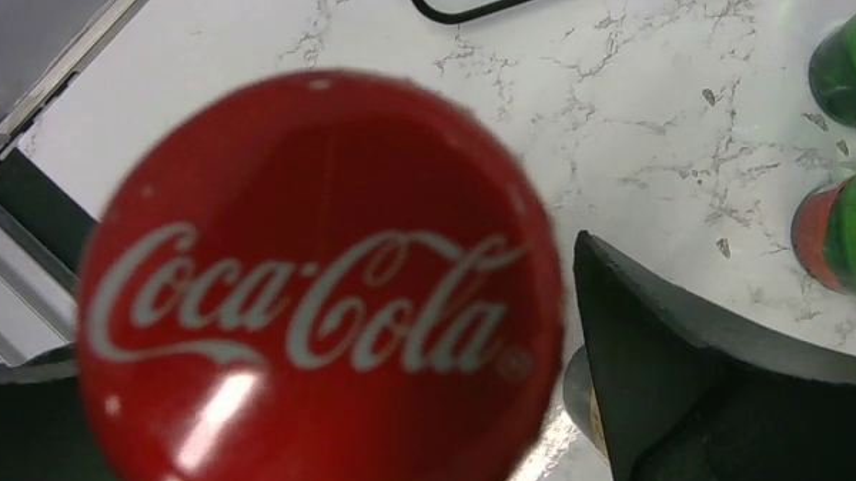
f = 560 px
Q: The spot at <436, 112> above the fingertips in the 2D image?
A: yes
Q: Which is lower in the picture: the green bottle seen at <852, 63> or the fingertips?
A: the fingertips
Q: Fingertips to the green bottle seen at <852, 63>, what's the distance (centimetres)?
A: about 25.9 centimetres
